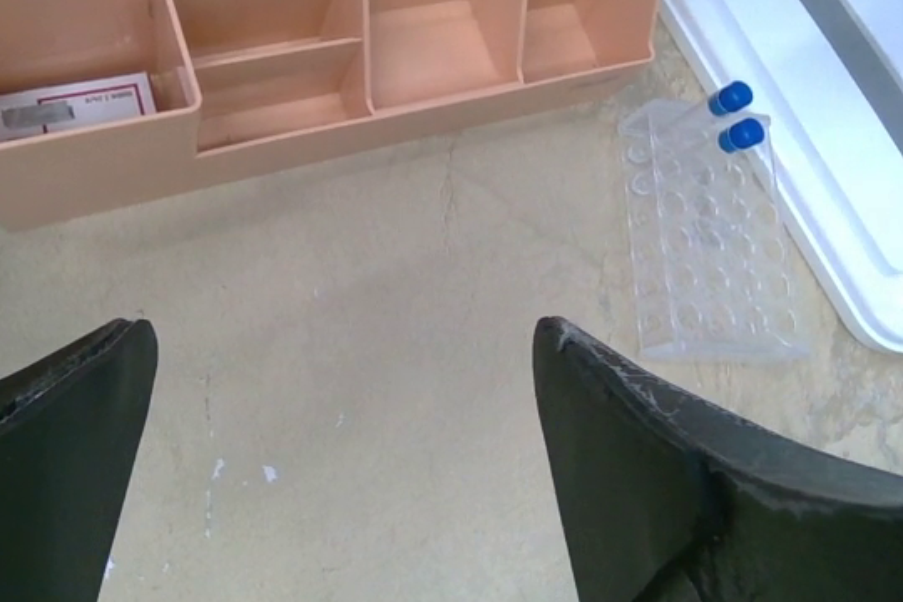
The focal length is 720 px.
Prompt: If the orange organizer at pixel (295,132) were picked up and set down at the white lid, which way would it have moved across the image: left or right?
Response: right

Prompt: Is the tube rack at pixel (713,233) to the left or right of the gripper in the image?
Response: right

Prompt: Within the camera frame, is the tube rack at pixel (713,233) situated up or down from the white lid?
Response: down

Prompt: vertically in the picture, does the orange organizer at pixel (295,132) go down or up to reach the white lid?
Response: up

